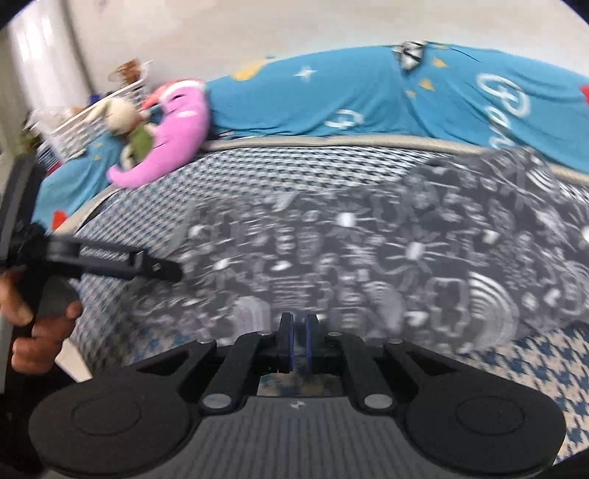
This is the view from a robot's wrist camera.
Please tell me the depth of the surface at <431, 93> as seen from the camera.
33.6 centimeters
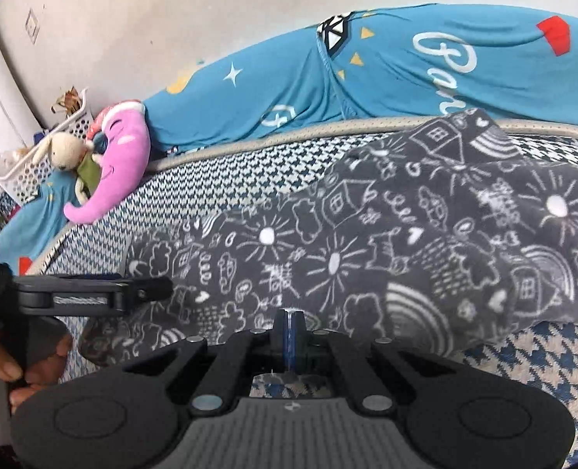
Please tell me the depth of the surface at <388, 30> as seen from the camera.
30.5 centimeters
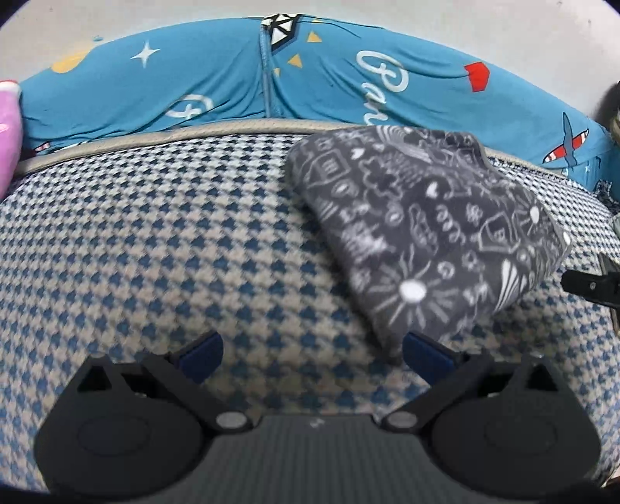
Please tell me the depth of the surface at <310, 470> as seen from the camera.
4.5 centimeters
